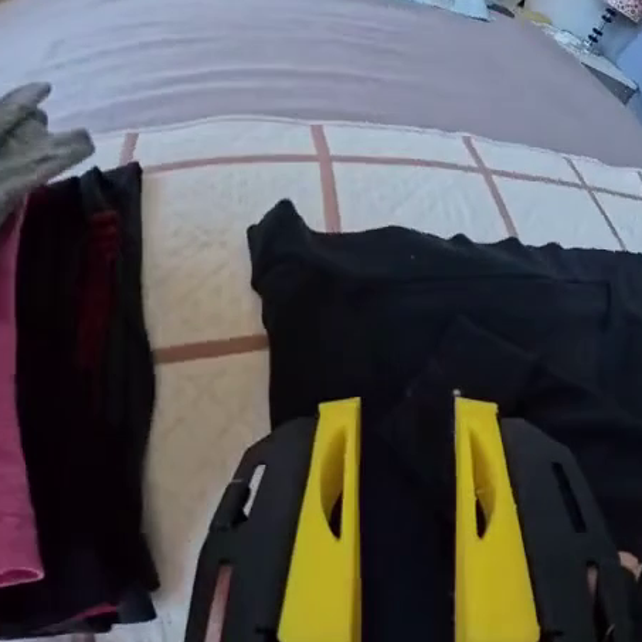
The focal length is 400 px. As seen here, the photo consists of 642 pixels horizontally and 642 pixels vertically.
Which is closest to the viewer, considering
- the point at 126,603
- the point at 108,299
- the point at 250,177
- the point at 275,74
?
the point at 126,603

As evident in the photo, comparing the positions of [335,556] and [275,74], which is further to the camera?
[275,74]

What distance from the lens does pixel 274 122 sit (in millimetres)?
345

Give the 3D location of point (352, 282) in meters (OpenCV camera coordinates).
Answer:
(0.017, -0.022, 0.231)

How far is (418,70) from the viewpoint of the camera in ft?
1.60

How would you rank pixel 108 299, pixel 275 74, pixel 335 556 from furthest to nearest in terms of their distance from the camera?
pixel 275 74 → pixel 108 299 → pixel 335 556

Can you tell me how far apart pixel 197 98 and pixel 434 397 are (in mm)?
358

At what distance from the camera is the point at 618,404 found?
0.706ft

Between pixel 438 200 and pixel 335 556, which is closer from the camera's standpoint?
pixel 335 556

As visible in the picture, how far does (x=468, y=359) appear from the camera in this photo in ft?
0.72

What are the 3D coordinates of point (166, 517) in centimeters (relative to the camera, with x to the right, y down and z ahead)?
(-7.5, 8.6, 16.3)

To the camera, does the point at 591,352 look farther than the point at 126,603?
Yes

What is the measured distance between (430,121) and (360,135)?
0.10m

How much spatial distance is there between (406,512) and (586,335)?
0.619 ft

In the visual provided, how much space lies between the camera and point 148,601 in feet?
0.43

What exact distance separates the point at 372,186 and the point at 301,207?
65 millimetres

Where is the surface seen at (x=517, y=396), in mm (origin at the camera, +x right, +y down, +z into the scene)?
(116, 42, 213)

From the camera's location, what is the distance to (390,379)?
21.0 cm

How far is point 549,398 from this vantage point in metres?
0.21

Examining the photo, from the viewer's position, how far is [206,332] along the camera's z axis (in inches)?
8.64

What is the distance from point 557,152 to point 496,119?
0.09m

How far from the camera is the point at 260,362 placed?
0.699 ft

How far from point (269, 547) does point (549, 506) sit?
0.06 m
